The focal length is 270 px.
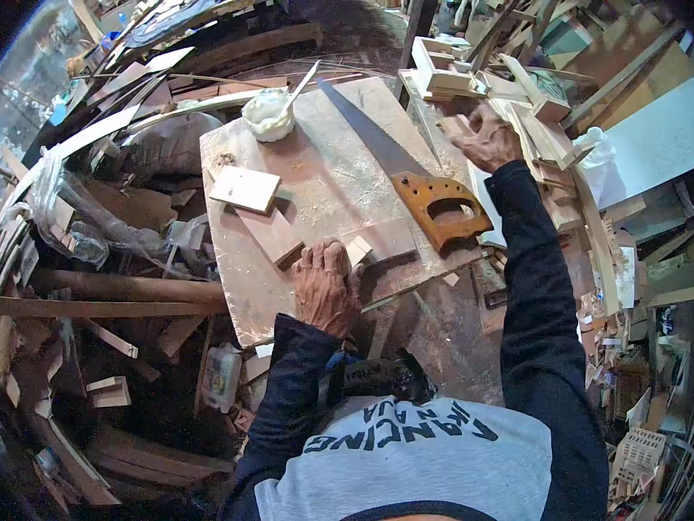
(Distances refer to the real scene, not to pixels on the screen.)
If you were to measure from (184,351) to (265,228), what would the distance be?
1.081m

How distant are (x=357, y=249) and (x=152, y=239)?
37.82 inches

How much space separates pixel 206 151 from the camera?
437 millimetres

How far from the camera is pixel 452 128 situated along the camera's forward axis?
34.9 centimetres

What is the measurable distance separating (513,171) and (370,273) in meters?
0.234

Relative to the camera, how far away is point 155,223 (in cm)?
87.4

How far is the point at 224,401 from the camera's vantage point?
3.823 ft

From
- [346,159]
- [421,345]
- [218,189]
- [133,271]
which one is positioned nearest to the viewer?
[218,189]

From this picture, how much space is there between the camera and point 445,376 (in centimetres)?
126.0

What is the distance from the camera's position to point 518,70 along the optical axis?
459mm

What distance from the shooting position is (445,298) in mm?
1342

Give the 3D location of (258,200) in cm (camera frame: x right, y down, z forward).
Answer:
(-13.1, -9.0, 37.5)

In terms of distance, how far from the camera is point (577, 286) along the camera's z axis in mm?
487

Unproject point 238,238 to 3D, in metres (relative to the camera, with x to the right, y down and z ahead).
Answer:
(-0.170, -0.035, 0.394)

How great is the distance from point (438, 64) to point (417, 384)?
66.8 cm

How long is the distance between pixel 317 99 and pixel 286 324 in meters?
0.424

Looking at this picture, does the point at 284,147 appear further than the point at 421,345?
No

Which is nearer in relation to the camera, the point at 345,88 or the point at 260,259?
the point at 260,259

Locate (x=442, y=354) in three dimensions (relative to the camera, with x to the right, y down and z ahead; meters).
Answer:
(0.507, 0.498, 1.291)

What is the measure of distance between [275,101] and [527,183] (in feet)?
1.414

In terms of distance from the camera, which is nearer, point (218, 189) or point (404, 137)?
point (218, 189)

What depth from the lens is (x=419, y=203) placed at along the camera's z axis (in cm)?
37.9

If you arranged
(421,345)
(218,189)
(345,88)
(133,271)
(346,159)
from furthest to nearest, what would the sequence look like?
(421,345) > (133,271) > (345,88) > (346,159) > (218,189)
